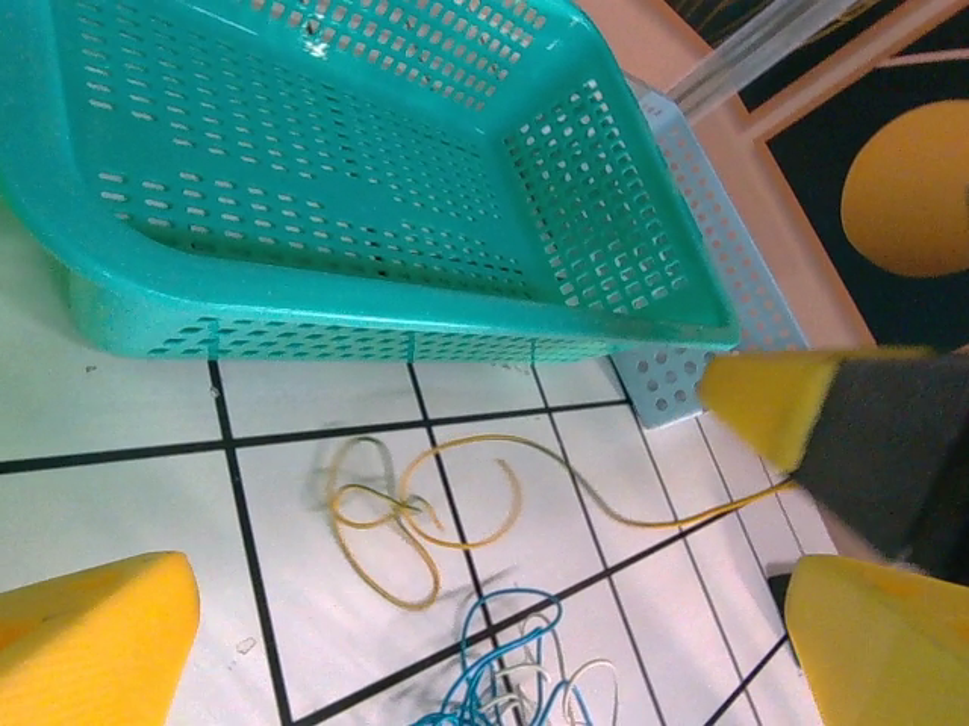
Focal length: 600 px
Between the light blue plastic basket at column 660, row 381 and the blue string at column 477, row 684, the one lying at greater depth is the light blue plastic basket.
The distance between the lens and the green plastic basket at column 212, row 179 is 10.4in.
